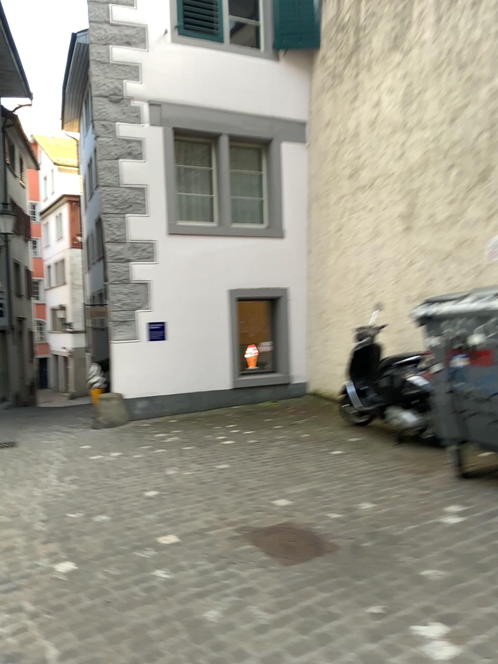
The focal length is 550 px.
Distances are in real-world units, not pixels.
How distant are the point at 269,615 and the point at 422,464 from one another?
2326mm

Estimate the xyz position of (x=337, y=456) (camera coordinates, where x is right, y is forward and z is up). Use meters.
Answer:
(0.78, 4.80, -1.15)

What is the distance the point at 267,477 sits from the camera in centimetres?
433

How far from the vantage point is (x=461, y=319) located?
148 inches

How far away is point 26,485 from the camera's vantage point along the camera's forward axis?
477 centimetres

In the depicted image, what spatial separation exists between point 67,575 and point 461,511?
223cm

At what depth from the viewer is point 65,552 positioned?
3178 mm

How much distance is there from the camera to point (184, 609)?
2.42 meters

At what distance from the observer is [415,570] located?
2545 mm

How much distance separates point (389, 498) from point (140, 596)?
174 centimetres

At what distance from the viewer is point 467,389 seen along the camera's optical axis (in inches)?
143

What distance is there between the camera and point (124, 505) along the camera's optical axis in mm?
3928

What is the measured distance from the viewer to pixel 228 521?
342 centimetres

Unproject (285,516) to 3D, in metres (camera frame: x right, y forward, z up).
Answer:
(0.23, 3.43, -1.19)

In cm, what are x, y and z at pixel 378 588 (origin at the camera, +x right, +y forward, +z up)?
(58, 242, -116)
